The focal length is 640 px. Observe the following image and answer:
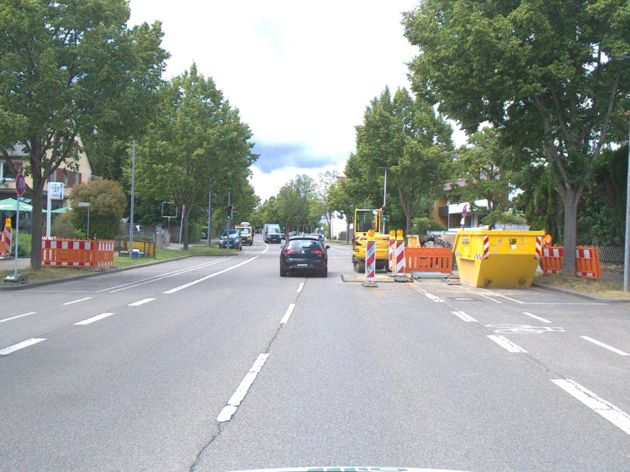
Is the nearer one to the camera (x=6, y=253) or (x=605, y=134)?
(x=605, y=134)

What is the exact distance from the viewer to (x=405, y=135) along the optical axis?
4827cm

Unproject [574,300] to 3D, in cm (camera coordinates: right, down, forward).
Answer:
(635, 150, 1545)

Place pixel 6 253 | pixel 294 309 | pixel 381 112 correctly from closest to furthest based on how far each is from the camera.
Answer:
pixel 294 309 → pixel 6 253 → pixel 381 112

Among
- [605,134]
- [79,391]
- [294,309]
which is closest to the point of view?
[79,391]

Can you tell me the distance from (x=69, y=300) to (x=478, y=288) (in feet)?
36.3

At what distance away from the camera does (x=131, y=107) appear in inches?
759

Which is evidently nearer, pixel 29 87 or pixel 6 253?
pixel 29 87

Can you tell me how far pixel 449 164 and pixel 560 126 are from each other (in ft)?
82.7

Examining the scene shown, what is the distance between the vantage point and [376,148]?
161 ft

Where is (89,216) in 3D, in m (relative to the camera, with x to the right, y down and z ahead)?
(-13.85, -1.18, 39.32)

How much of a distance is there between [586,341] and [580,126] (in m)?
15.1

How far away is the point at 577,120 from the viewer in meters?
21.2

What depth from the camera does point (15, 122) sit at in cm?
1638

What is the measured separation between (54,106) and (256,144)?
25595mm

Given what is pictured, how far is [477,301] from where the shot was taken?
15.0m

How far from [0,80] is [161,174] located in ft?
73.9

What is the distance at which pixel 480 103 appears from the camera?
78.4 feet

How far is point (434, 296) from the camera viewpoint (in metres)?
16.1

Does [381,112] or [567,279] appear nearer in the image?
[567,279]

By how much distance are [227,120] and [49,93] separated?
2514cm

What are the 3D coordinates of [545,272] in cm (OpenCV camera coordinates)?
(781, 117, 2145)

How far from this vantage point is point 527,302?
48.6ft
